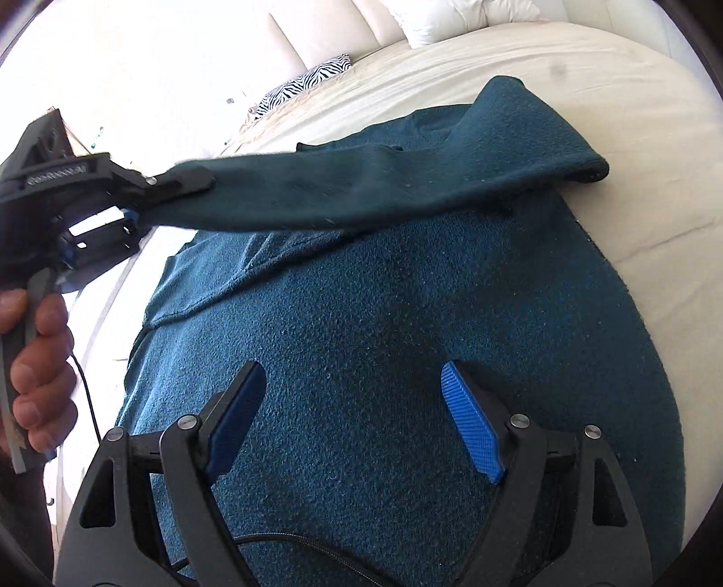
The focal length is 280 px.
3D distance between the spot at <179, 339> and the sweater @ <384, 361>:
0.227 metres
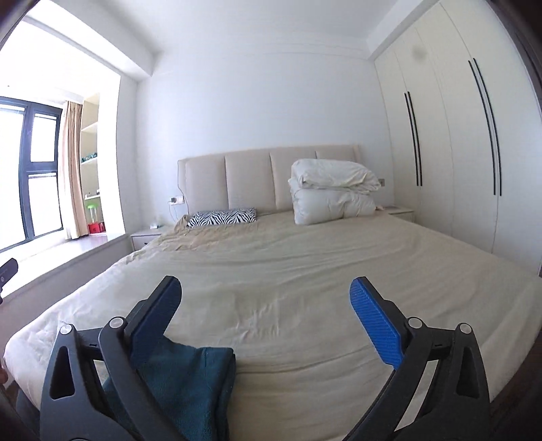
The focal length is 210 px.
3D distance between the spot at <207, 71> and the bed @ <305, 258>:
2.486 metres
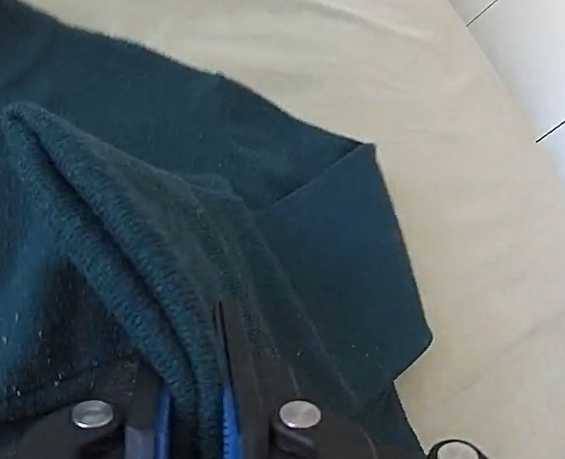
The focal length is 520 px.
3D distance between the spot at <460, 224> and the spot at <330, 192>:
0.246 metres
